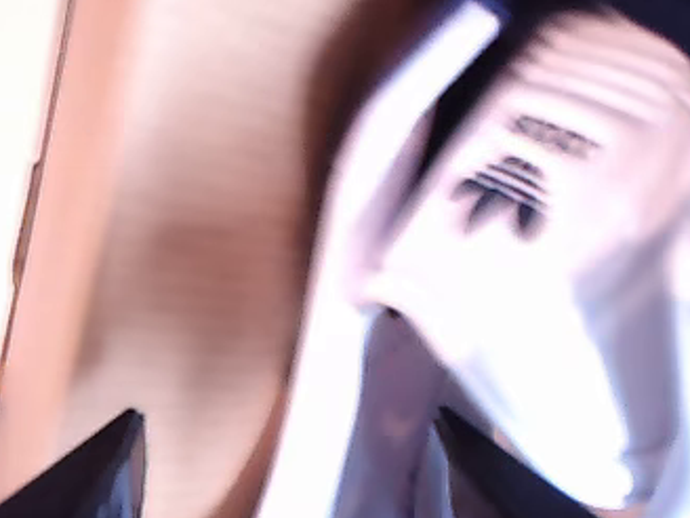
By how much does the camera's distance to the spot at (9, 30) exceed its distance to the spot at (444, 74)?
177 mm
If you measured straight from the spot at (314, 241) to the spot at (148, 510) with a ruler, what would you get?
54 mm
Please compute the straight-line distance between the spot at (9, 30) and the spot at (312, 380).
220 mm
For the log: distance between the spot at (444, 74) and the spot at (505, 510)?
64 mm
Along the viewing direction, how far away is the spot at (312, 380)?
149 mm
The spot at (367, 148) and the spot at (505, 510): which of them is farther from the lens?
the spot at (367, 148)
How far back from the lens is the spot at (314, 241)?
165 mm
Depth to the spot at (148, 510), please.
163 mm
